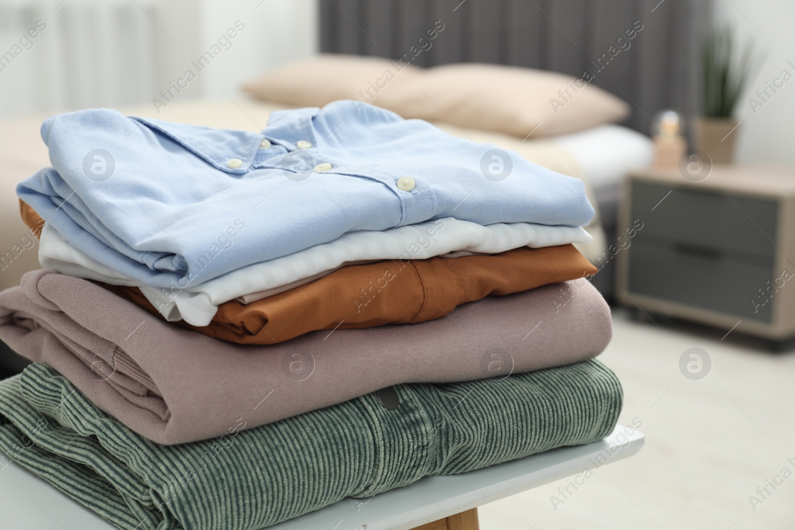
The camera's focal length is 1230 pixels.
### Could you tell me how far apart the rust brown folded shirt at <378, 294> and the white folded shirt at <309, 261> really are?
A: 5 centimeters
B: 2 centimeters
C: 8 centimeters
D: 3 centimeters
A

